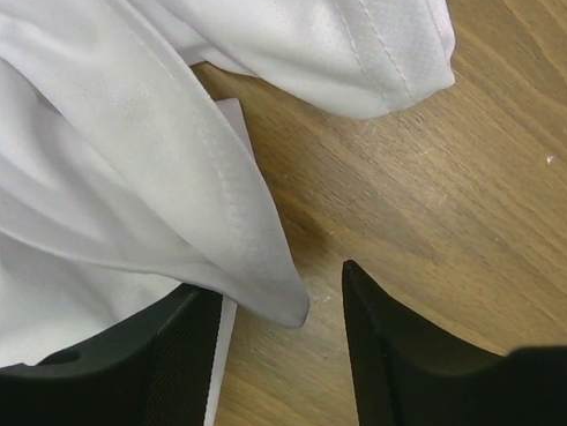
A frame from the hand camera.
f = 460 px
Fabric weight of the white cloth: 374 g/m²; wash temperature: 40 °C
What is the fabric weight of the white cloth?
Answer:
374 g/m²
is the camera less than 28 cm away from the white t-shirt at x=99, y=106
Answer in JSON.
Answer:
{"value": true}
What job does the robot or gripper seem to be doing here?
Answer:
Handling or folding a garment
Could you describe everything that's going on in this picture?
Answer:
A white piece of fabric with stitched seams, probably a garment, lies loosely folded across a brown wood-grain surface. Two black gripper fingers reach in from the bottom, with a pointed fold of the cloth hanging near the gap between them.
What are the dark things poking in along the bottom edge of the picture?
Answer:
Black gripper fingers
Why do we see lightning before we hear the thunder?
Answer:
Light travels much faster than sound, so the flash reaches us first.
